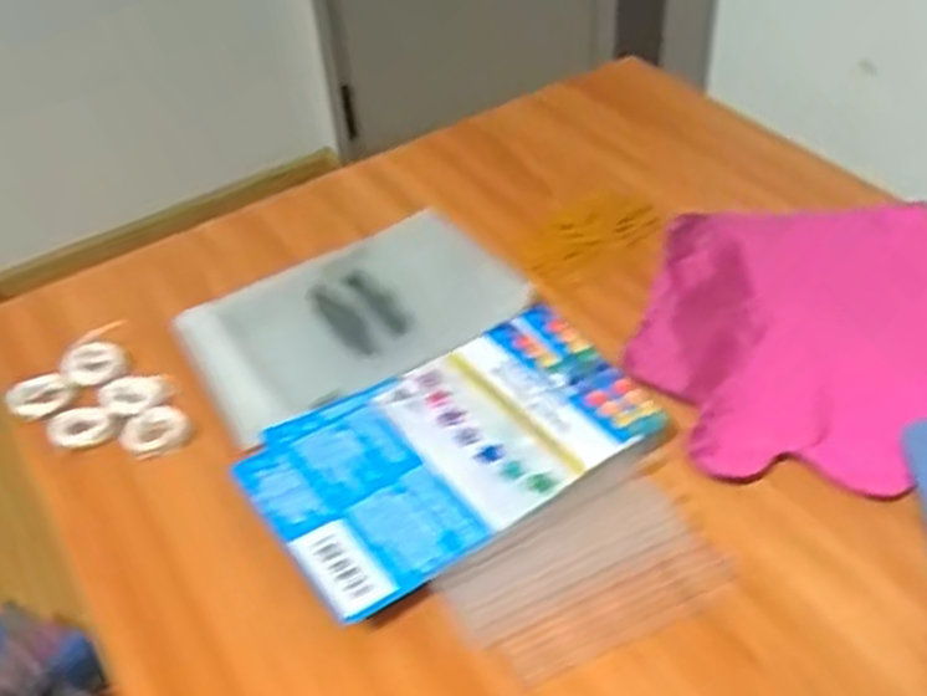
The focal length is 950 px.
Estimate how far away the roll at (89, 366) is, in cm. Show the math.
Opposite edges: (59, 365), (128, 365)
Physical span ≈ 4.1 cm
Span in pixels = 128 - 59 = 69 px
Depth = focal length * physical span / span in pixels = 950 * 4.1 / 69 = 56.4 cm
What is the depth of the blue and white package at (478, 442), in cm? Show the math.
Opposite edges: (284, 547), (602, 356)
Physical span ≈ 19.2 cm
Span in pixels = sqrt((602 - 284)^2 + (547 - 356)^2) = 371 px
Depth = focal length * physical span / span in pixels = 950 * 19.2 / 371 = 49.2 cm
